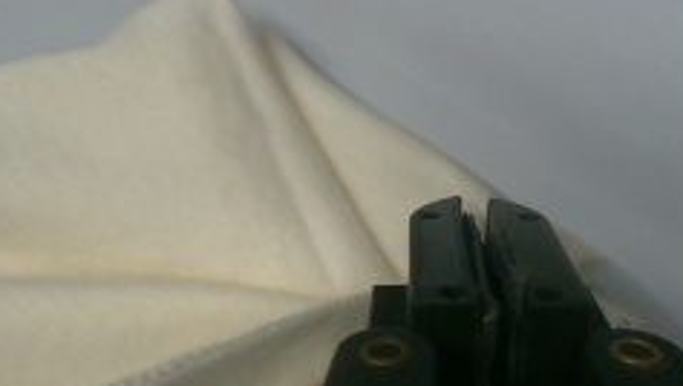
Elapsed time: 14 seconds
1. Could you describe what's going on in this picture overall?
A cream-colored piece of fabric lies in loose folds on a plain bluish-grey surface. The dark jaws of a gripper reach in from the bottom right, in front of the fabric. The view is close up and a little blurry.
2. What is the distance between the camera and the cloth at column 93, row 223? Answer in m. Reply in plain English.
Depth: 0.14 meters.
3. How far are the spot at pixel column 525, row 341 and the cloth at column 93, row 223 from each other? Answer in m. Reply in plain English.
Best guess: 0.10 meters.
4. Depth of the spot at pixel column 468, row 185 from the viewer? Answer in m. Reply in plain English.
0.12 meters or so.
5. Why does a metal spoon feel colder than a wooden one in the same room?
Metal conducts heat away from your hand faster than wood does.
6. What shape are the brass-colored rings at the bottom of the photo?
They are round rings that look oval from this angle.
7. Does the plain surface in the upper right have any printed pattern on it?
No, it looks plain
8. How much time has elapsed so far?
14 seconds
